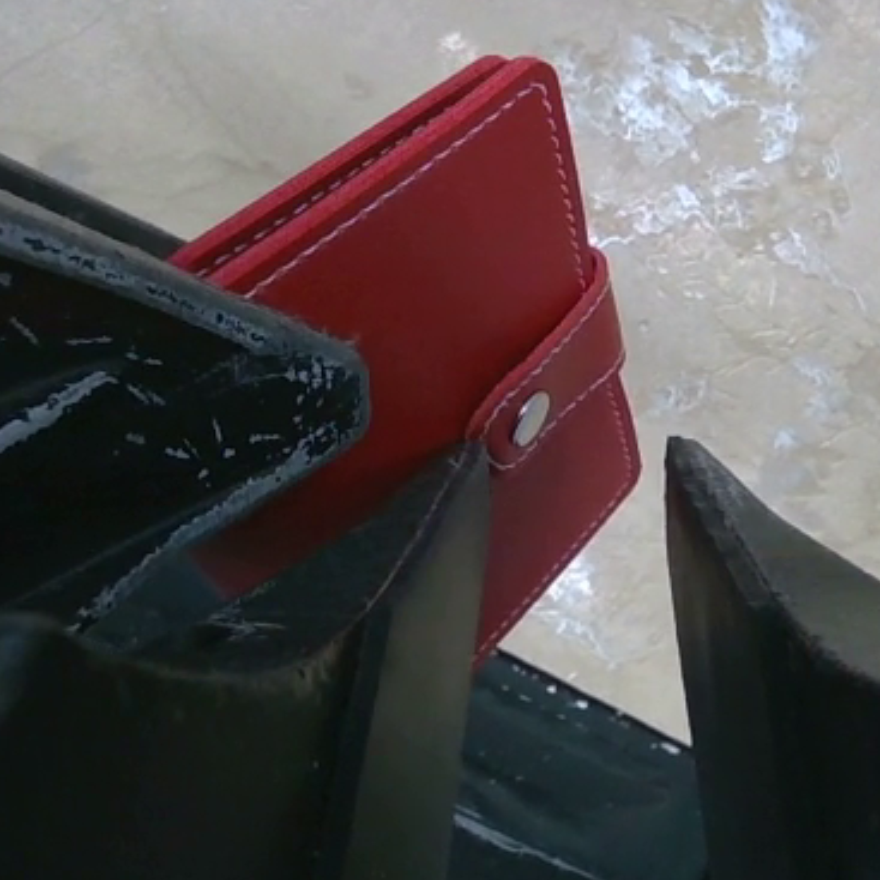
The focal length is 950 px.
To line up with the holder at (423, 274), the gripper must shift left.
Seen from the wrist camera, the shiny metal stud at (528, 423) is offset from the fingertips by 0.3 in to the left.
